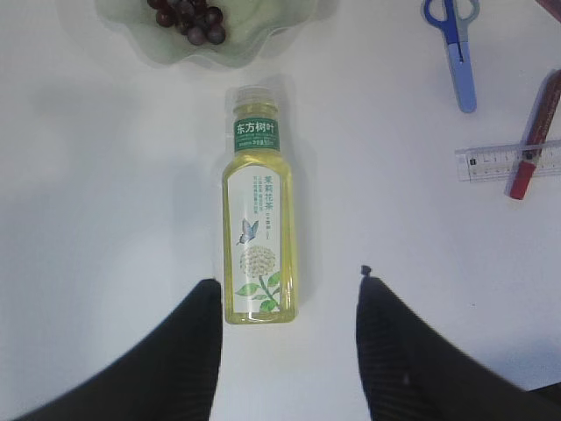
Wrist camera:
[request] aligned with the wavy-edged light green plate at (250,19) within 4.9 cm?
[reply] no
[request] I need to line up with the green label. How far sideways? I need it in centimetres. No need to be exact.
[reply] left: 3 cm
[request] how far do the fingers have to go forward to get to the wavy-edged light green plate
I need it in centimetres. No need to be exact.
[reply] 37 cm
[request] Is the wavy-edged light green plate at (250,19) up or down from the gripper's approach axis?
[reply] up
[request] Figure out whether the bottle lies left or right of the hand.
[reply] left
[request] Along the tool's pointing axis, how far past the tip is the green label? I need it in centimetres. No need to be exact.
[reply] 27 cm
